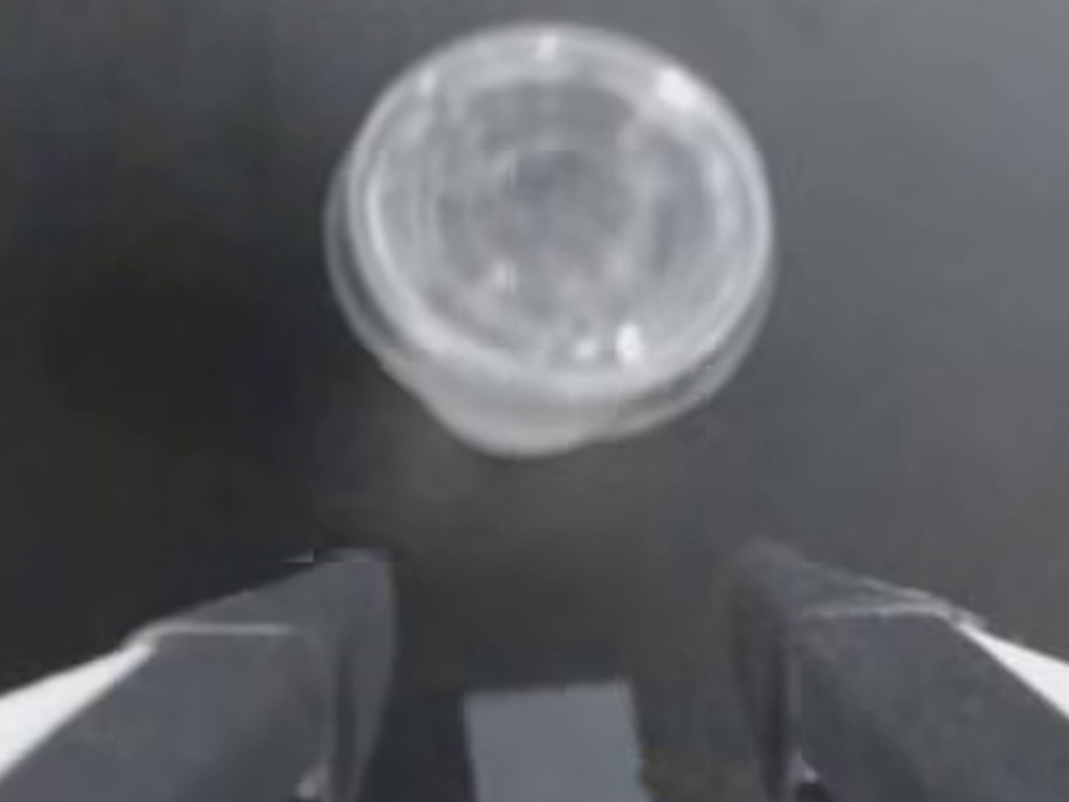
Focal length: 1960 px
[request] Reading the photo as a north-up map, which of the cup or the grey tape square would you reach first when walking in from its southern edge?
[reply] the grey tape square
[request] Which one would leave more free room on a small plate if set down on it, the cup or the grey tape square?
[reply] the grey tape square
